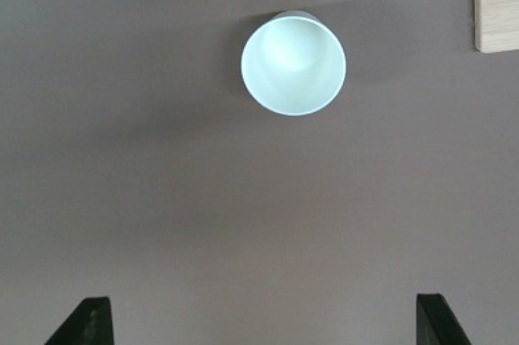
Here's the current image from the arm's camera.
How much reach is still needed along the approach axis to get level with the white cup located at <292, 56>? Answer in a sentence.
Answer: Ignoring sideways offset, the white cup located at <292, 56> is ahead of the fingertips along the tool axis by 0.303 m.
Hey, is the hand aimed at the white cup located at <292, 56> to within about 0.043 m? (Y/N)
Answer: N
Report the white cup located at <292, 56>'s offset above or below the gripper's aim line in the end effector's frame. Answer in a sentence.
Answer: The up/down offset of the white cup located at <292, 56> from the tool axis, in the gripper's own frame, is 0.077 m up.
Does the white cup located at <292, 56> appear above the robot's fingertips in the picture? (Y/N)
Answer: Y.
